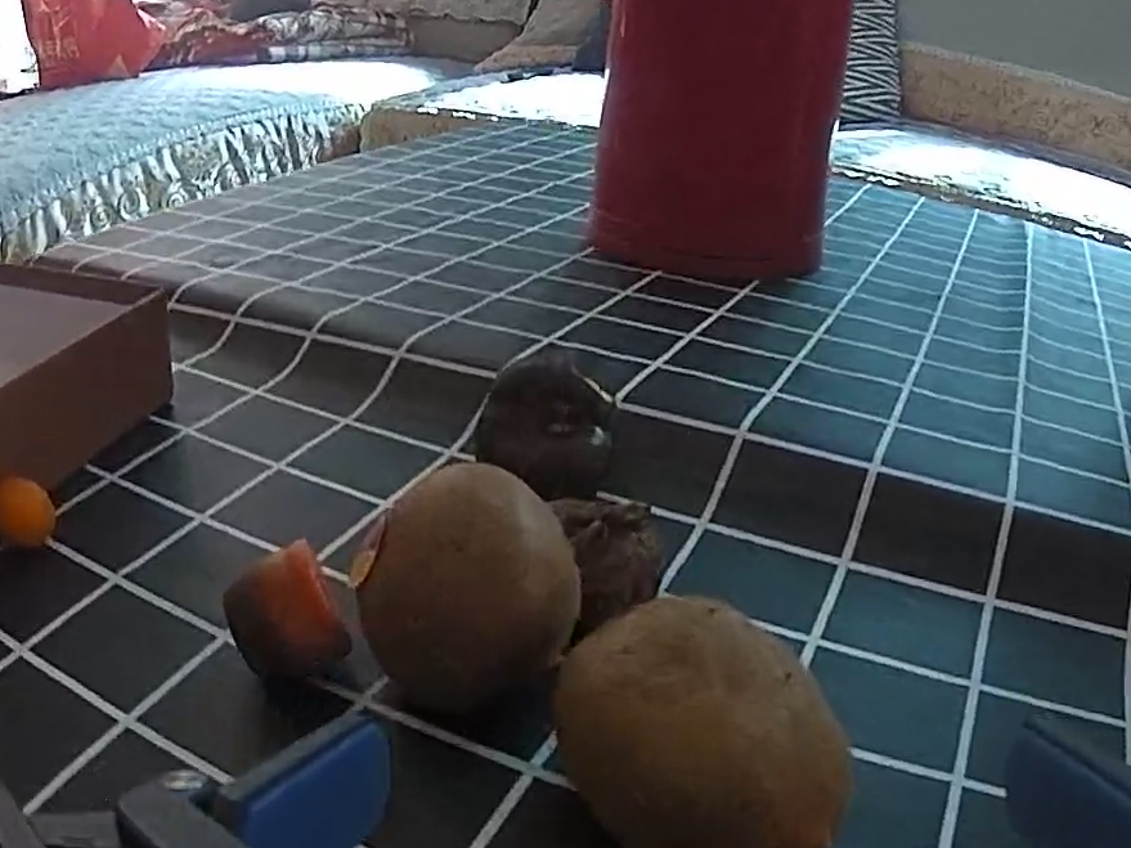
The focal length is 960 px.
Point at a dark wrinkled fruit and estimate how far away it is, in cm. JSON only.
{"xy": [547, 418], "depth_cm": 29.9}
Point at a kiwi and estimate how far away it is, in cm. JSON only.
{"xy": [705, 749], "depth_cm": 17.1}
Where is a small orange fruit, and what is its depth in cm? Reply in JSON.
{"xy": [18, 505], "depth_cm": 23.5}
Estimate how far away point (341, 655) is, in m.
0.218
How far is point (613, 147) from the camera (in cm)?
48.6
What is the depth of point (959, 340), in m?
0.447
